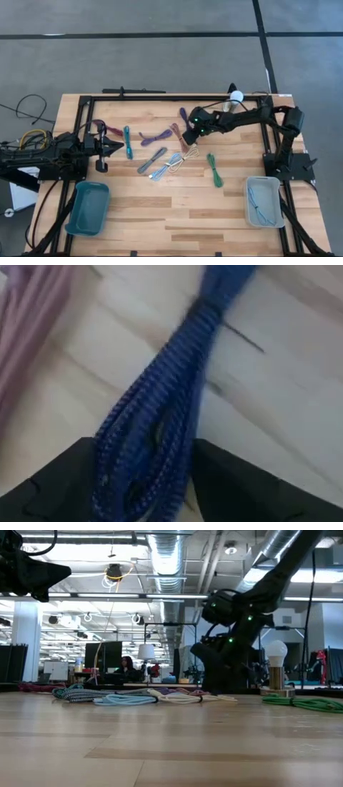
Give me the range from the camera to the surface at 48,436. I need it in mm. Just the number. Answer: 118
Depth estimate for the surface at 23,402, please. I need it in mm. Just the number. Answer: 121
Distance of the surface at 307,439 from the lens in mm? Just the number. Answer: 116
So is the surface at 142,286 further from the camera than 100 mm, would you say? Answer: Yes.
